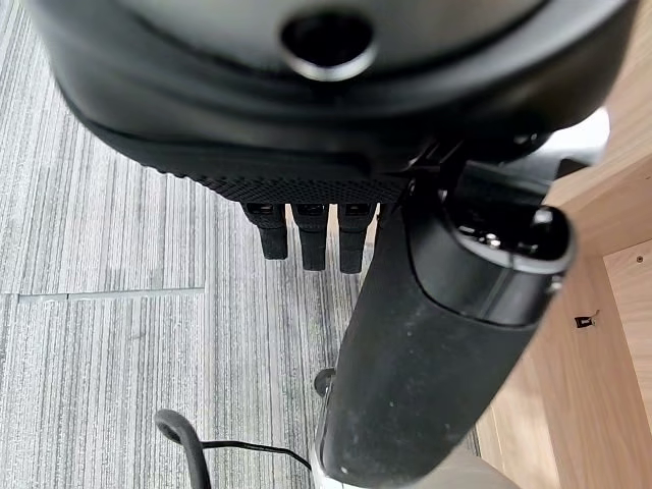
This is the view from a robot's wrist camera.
**Question:** Distance between pixel [638, 278] and pixel [37, 215] please
Use inches. Leave out the unit.
**Answer:** 46.0

**Question:** How much distance separates the camera from pixel [376, 252]? Use inches. Leave out the unit.
**Answer:** 2.8

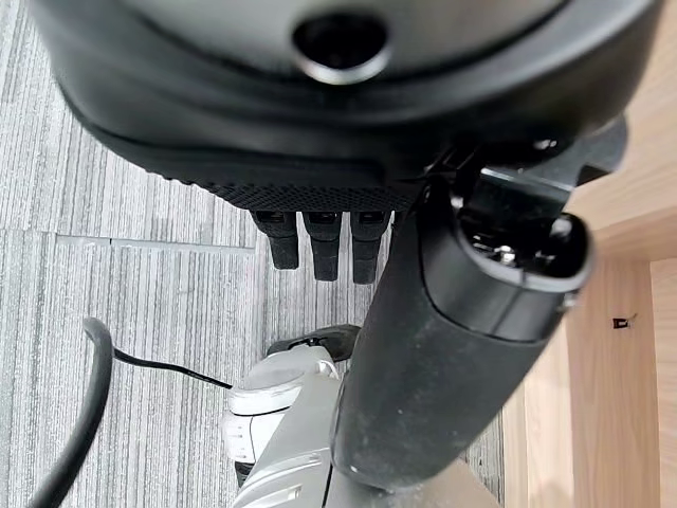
**Question:** Distance between pixel [361, 301] and pixel [501, 97] please
Use inches. Leave out the unit.
**Answer:** 23.8

**Question:** How much distance separates the camera from pixel [347, 182]? Use inches. Leave out the unit.
**Answer:** 2.5

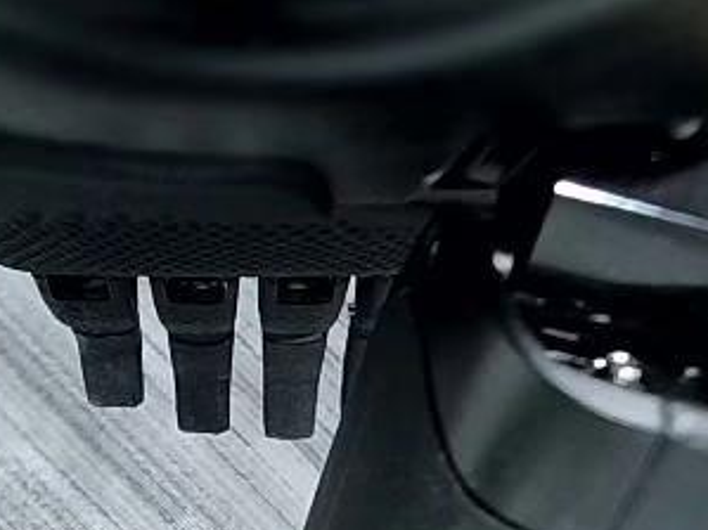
**Question:** Distance between pixel [3, 199] and pixel [309, 332] please
Use inches. Leave out the unit.
**Answer:** 3.4

**Question:** How much distance separates the camera from pixel [377, 396]? Use inches. Leave out the unit.
**Answer:** 2.5

